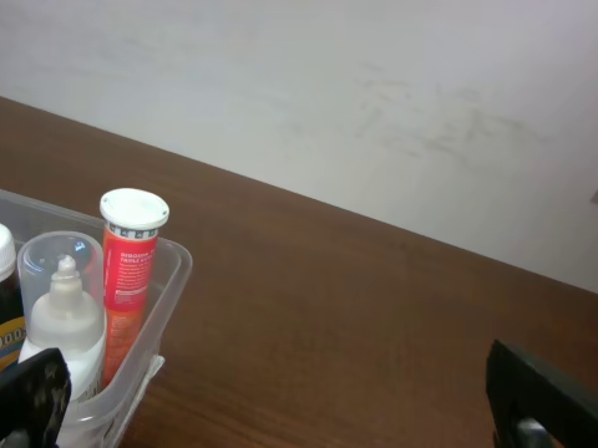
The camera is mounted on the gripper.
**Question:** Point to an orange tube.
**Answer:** <130, 268>

